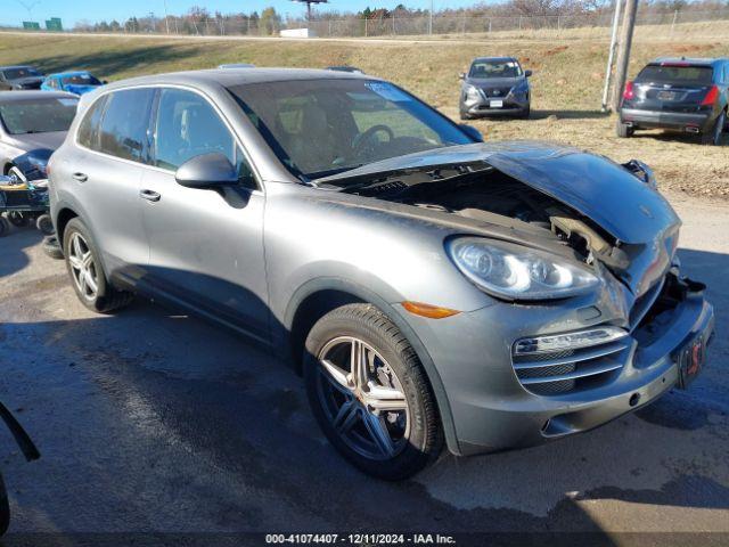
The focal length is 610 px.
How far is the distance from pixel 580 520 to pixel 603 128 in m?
13.3

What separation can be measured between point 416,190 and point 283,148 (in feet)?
2.49

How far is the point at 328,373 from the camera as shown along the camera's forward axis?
9.64ft

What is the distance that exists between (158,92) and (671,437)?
362 centimetres

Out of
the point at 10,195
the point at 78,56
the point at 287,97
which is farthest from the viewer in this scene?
the point at 78,56

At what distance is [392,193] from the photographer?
310 centimetres

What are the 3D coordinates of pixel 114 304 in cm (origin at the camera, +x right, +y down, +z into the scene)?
(-200, 25, 489)

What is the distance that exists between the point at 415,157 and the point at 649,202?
3.94ft

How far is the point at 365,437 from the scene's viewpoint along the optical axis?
2967 millimetres

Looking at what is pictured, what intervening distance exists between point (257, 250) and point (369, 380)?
0.88 meters

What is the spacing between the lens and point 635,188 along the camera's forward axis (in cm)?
310

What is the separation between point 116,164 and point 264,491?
2520mm

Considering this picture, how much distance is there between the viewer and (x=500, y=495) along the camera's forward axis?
2773mm

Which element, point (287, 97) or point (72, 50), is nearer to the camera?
point (287, 97)

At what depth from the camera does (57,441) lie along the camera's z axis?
10.8 feet

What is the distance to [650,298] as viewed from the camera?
2773 millimetres

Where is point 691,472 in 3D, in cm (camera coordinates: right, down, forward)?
(153, 93, 286)

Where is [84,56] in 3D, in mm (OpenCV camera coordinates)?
(-22147, -17185, 48438)

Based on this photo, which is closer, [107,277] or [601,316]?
[601,316]

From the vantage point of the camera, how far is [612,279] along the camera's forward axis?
2479 millimetres

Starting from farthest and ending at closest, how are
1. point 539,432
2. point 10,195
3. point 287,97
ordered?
1. point 10,195
2. point 287,97
3. point 539,432

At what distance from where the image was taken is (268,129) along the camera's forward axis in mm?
3336

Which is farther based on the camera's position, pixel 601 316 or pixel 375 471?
pixel 375 471
